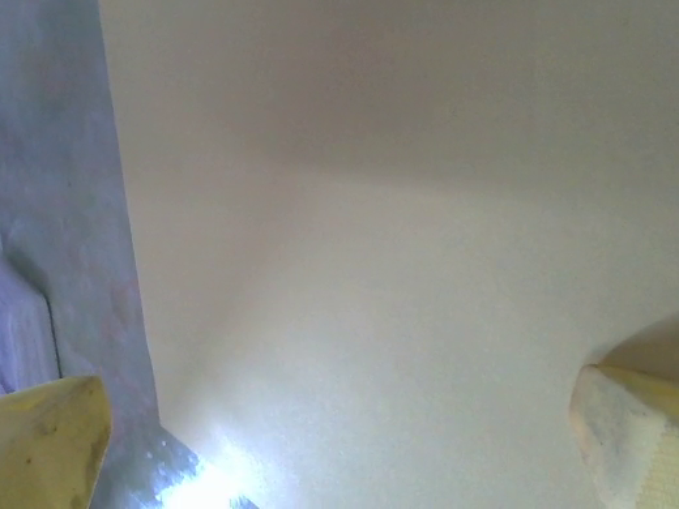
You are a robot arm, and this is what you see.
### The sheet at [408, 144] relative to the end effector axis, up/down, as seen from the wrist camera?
up by 3.9 centimeters

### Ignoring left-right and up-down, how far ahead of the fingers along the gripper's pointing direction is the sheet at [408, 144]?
2.8 centimeters

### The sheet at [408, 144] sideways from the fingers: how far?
right by 1.3 centimeters

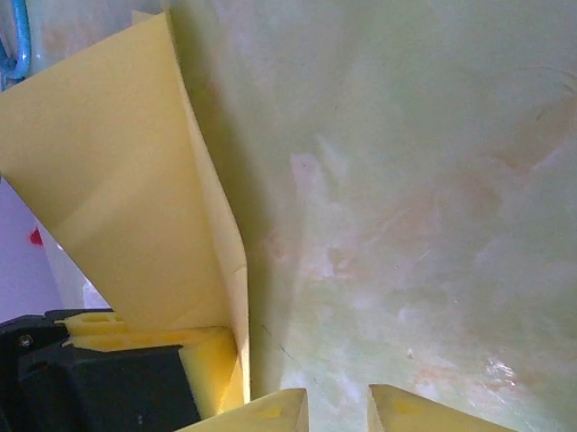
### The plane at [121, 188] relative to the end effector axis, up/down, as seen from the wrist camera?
up by 2.1 centimeters

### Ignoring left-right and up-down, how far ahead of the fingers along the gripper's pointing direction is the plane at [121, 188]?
8.0 centimeters

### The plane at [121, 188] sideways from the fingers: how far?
left by 7.5 centimeters

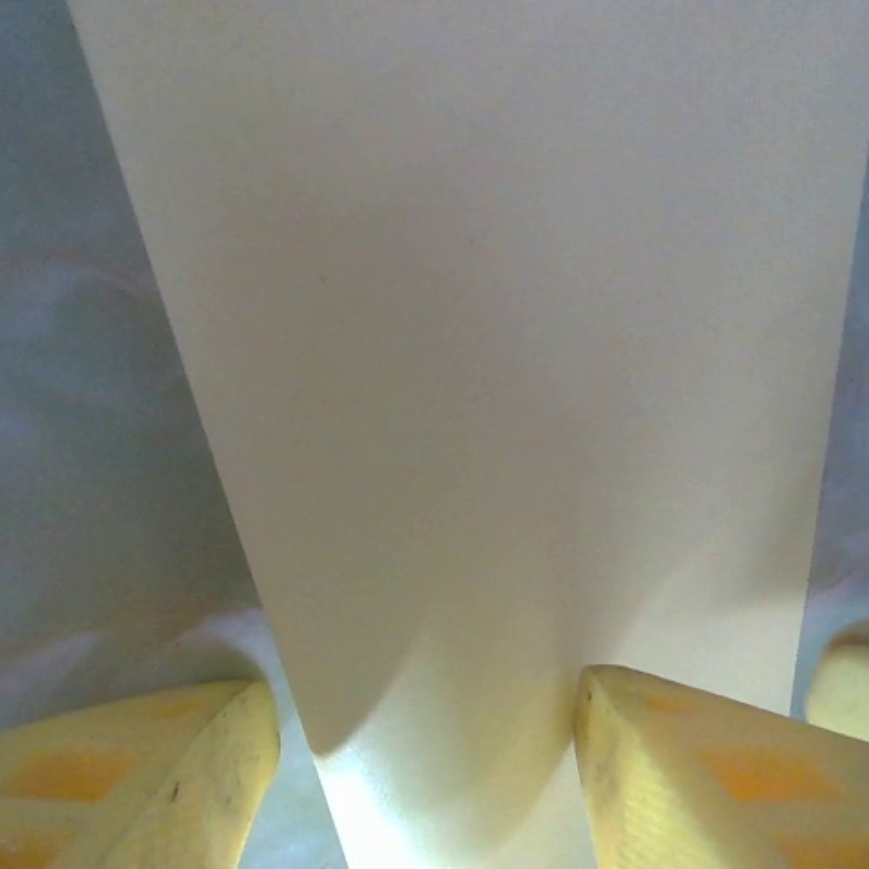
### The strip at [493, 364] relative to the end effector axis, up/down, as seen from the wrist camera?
up by 3.8 centimeters

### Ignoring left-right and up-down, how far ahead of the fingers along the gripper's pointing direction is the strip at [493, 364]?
1.0 centimeters

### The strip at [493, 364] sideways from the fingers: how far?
right by 0.9 centimeters

